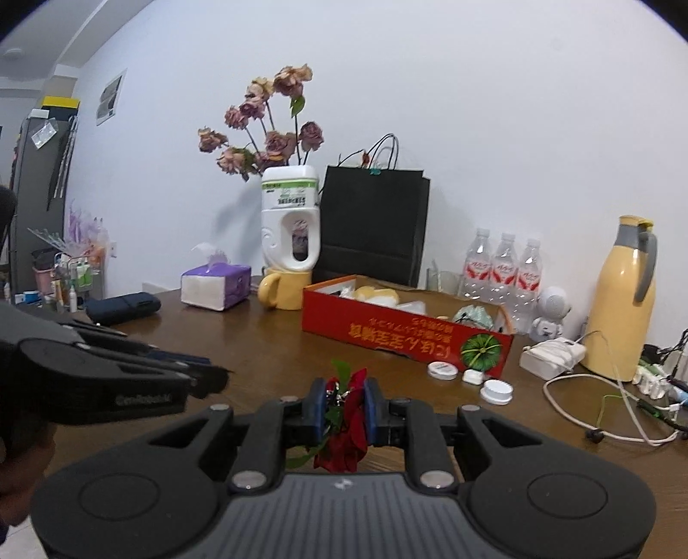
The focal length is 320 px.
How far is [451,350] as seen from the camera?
0.432 metres

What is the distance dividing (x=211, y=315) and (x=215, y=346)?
0.140 m

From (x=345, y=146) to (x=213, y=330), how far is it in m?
0.620

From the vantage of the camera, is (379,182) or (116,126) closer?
(379,182)

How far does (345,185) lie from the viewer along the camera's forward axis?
0.726 m

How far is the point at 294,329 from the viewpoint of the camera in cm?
53.2

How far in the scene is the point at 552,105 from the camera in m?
0.549

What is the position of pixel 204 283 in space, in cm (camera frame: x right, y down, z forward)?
(-25.8, -5.0, 55.1)

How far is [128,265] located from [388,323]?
151.5 cm

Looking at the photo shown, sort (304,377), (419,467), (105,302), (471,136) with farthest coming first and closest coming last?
(471,136)
(105,302)
(304,377)
(419,467)

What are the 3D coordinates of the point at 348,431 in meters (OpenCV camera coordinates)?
(0.001, 0.047, 0.119)

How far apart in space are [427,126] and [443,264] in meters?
0.362

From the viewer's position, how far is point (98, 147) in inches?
55.72

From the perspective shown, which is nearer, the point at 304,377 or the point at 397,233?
the point at 304,377

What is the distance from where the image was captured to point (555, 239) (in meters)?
0.631

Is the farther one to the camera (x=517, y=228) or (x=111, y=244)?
(x=111, y=244)

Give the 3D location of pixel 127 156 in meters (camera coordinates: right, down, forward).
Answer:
(-1.154, -0.819, 1.266)

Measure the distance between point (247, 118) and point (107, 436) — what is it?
0.796 meters

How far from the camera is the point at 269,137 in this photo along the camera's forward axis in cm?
65.6

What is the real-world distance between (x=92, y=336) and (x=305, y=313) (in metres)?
0.379

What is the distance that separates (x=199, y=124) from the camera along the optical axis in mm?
1014

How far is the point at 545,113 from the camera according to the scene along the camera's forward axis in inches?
22.21

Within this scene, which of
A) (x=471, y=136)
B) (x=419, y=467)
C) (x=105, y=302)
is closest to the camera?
(x=419, y=467)
